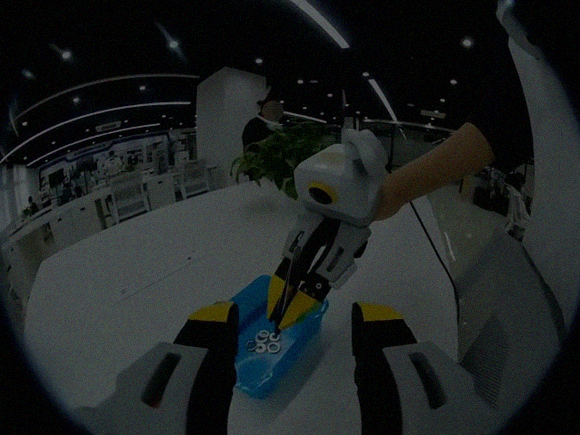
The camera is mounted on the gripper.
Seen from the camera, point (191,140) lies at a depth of 5000 millimeters.
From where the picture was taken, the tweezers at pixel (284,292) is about 180 millimeters away.
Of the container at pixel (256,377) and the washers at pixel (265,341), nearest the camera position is the container.
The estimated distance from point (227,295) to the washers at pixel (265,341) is 127 millimeters.
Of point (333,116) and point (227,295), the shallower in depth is point (227,295).
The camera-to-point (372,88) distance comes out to 3555 millimeters.
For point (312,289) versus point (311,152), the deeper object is point (311,152).
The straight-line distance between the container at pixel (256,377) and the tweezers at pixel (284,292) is 132 millimeters.
